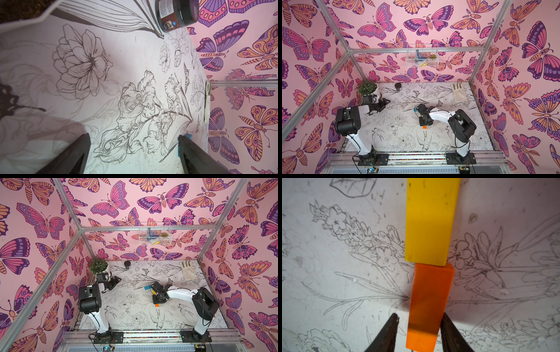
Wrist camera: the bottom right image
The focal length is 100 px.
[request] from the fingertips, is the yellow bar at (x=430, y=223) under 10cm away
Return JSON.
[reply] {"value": true}
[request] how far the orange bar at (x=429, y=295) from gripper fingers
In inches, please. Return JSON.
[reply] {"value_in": 1.3}
